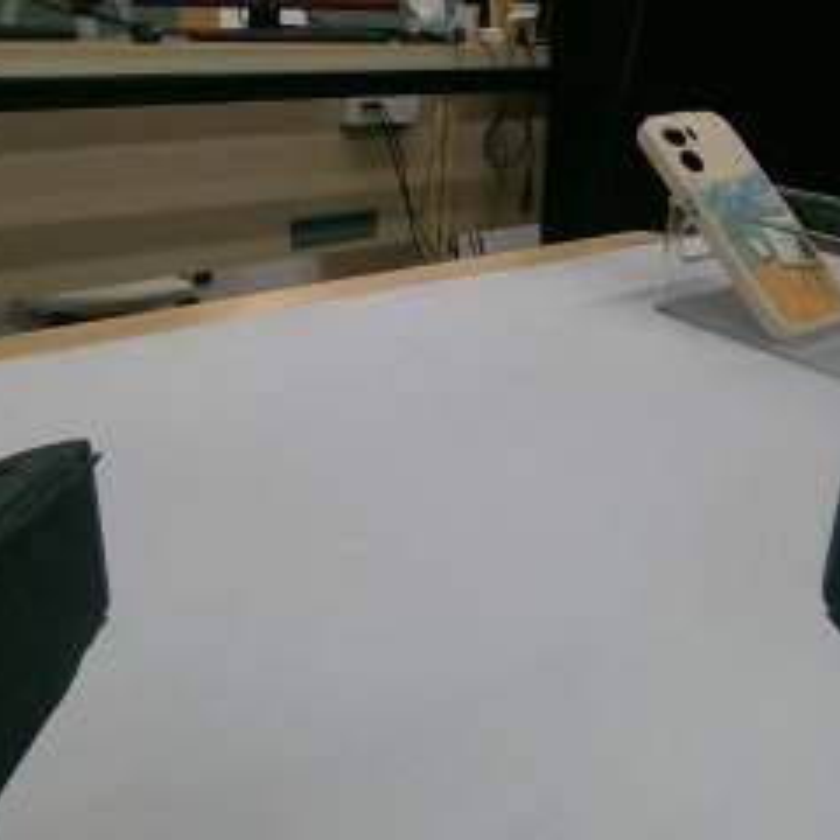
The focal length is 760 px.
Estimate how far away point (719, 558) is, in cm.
27.1
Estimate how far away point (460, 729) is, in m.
0.203
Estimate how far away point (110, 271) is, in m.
1.462
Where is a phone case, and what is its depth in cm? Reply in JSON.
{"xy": [722, 190], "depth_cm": 47.6}
